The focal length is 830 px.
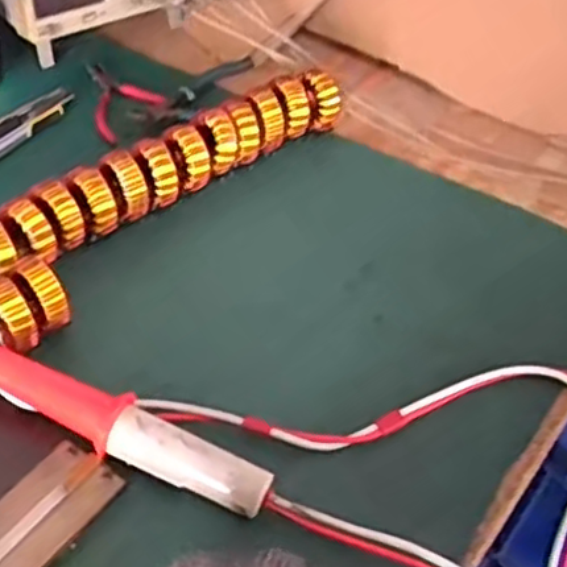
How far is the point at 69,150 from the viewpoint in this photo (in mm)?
722

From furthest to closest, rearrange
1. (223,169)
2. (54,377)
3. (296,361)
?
(223,169)
(296,361)
(54,377)

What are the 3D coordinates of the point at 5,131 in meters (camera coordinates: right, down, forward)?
(-0.242, -0.132, 0.714)

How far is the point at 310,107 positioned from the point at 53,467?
0.400 m

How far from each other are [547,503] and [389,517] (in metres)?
0.454

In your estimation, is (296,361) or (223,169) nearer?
(296,361)

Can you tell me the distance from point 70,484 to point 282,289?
0.224m

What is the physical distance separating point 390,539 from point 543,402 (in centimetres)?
16.4

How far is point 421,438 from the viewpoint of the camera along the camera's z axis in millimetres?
533

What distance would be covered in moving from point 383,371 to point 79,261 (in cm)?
24.5

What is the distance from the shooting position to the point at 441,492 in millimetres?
509

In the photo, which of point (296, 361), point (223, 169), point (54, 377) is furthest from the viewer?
point (223, 169)

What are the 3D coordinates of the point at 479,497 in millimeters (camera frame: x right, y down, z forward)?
(117, 131, 512)

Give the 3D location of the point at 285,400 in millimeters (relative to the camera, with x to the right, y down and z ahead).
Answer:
(1, 85, 598)

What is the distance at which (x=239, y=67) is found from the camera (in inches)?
33.46

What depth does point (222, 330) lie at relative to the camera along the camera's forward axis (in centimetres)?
60.7

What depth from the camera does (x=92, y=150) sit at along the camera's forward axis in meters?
0.732

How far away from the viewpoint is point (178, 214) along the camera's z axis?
66.9 centimetres

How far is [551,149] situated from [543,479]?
0.329 meters

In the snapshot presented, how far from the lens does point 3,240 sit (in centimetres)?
56.7

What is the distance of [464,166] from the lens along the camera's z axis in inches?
29.73
